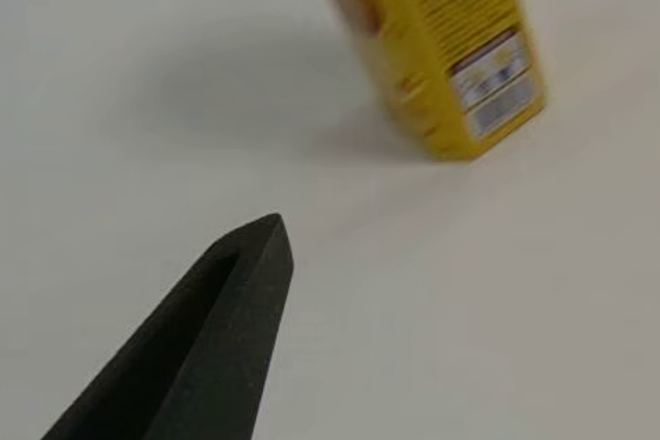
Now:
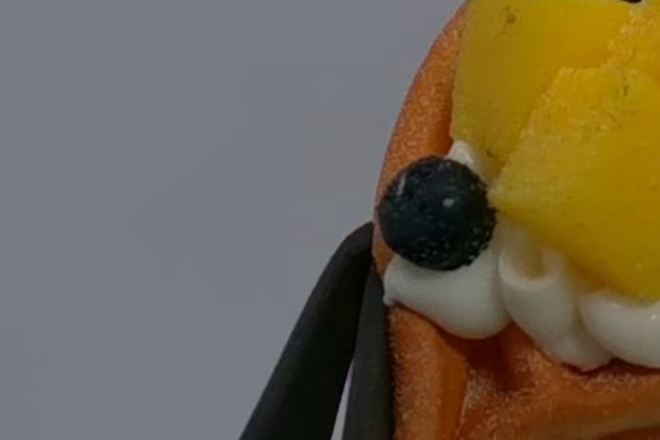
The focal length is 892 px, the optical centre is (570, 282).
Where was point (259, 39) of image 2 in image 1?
out of view
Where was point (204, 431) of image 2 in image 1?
out of view
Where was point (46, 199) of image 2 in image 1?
out of view
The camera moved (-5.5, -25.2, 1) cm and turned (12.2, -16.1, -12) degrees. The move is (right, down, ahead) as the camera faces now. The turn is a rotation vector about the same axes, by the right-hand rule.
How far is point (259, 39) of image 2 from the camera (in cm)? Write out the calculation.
Match in image 1: out of view, so can't triangulate
Depth by eye ≈ 37.1 cm
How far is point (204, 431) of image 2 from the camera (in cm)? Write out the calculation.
Match in image 1: out of view, so can't triangulate
Depth by eye ≈ 51.4 cm
